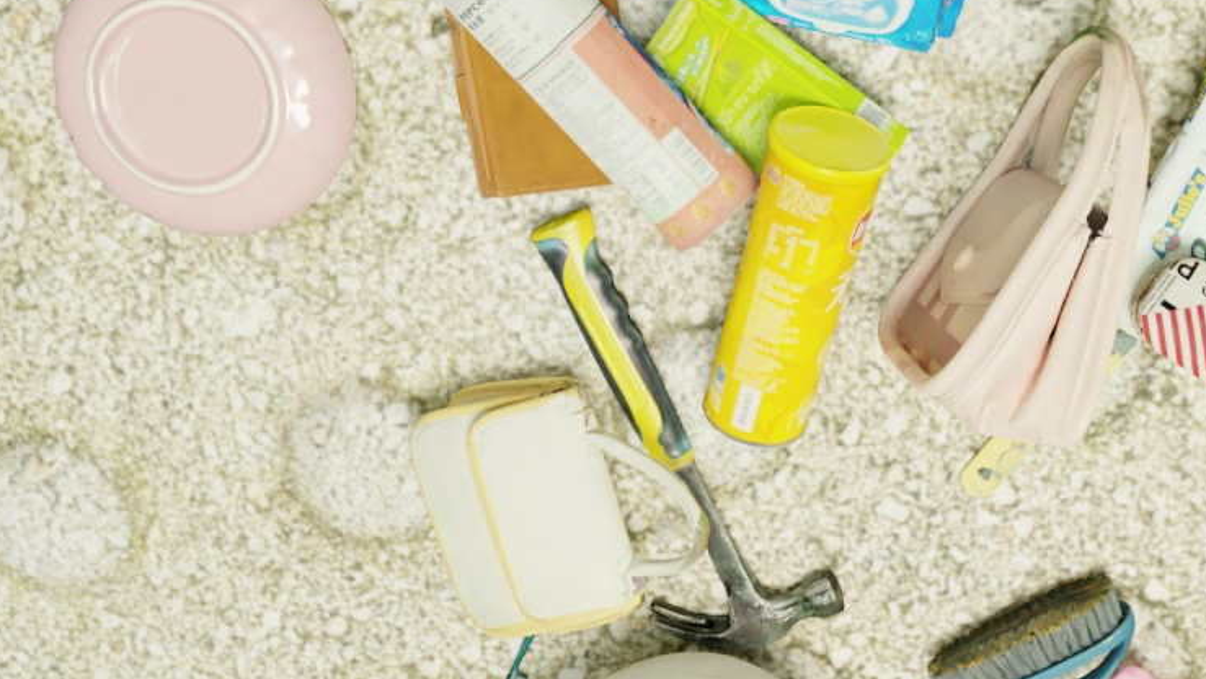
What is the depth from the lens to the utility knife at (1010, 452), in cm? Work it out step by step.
Edge pixels: (963, 492), (1124, 331)
True span parallel to the image plane ≈ 14.9 cm
Span in pixels = sqrt((1124 - 963)^2 + (492 - 331)^2) = 228 px
Focal length ≈ 1500 px
Distance from the camera = focal length * true span / span in pixels = 1500 * 14.9 / 228 = 98.0 cm
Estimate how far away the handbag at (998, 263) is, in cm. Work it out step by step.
Edge pixels: (1134, 55), (908, 380)
True span parallel to the image plane ≈ 22.8 cm
Span in pixels = sqrt((1134 - 908)^2 + (380 - 55)^2) = 396 px
Distance from the camera = focal length * true span / span in pixels = 1500 * 22.8 / 396 = 86.4 cm
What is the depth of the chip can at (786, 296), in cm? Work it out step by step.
Edge pixels: (836, 108), (755, 444)
True span parallel to the image plane ≈ 20.7 cm
Span in pixels = sqrt((836 - 755)^2 + (444 - 108)^2) = 346 px
Distance from the camera = focal length * true span / span in pixels = 1500 * 20.7 / 346 = 89.7 cm
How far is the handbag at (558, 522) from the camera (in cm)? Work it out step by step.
Edge pixels: (426, 505), (698, 505)
True span parallel to the image plane ≈ 17.5 cm
Span in pixels = 698 - 426 = 272 px
Distance from the camera = focal length * true span / span in pixels = 1500 * 17.5 / 272 = 96.5 cm
